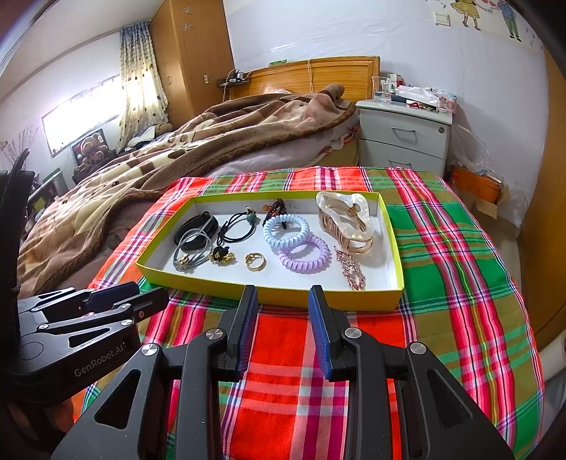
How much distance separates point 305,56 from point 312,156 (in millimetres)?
1117

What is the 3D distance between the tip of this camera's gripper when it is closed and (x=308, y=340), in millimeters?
59

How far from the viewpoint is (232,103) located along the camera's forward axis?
122.4 centimetres

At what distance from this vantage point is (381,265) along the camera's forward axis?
205mm

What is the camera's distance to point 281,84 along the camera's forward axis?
133.6 centimetres

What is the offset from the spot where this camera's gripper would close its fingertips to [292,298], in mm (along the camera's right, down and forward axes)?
(8, 13, 44)

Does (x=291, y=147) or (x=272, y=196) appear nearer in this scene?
(x=272, y=196)

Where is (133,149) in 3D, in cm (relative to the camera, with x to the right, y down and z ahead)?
(-149.5, -89.1, 169.8)

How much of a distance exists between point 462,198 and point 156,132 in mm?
2649

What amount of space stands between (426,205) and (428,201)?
0.015 metres

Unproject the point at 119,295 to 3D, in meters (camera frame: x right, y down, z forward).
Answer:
(-0.138, 0.049, 0.143)

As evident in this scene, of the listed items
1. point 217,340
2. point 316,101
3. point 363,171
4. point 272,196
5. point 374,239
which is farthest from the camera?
point 316,101

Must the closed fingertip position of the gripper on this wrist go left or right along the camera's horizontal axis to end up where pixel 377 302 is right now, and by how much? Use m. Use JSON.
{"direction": "right", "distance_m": 0.076}

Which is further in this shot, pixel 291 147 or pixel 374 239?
pixel 291 147

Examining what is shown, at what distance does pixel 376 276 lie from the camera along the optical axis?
0.642ft

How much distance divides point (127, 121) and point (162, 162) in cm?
177.5

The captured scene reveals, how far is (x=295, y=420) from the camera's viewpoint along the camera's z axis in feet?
0.367

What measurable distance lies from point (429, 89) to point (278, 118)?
0.828 metres

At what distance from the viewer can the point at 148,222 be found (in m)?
0.332

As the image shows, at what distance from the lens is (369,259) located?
0.213 m

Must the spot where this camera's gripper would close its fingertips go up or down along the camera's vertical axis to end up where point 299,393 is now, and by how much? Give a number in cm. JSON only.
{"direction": "down", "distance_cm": 7.6}

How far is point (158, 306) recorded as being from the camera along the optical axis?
0.142 m

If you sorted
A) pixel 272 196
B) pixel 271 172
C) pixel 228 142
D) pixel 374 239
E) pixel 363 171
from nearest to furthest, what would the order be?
pixel 374 239 → pixel 272 196 → pixel 363 171 → pixel 271 172 → pixel 228 142

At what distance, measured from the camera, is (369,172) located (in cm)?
35.8

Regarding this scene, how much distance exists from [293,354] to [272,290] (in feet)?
0.180

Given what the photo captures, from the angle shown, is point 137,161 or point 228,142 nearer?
point 228,142

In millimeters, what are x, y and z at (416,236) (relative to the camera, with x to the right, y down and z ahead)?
(165, -2, 229)
